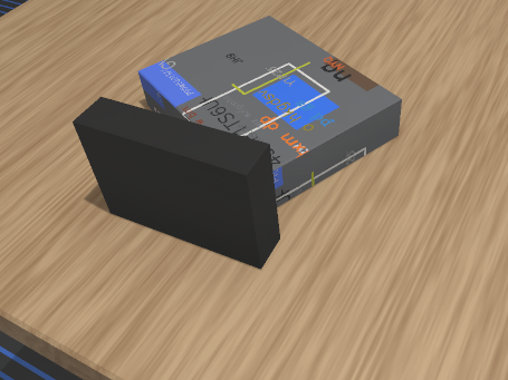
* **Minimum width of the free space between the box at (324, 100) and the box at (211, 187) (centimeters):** 0.7
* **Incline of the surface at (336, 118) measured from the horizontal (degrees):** 0
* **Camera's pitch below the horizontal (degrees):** 46
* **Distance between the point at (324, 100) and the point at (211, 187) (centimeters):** 10.5
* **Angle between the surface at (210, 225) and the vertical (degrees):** 0
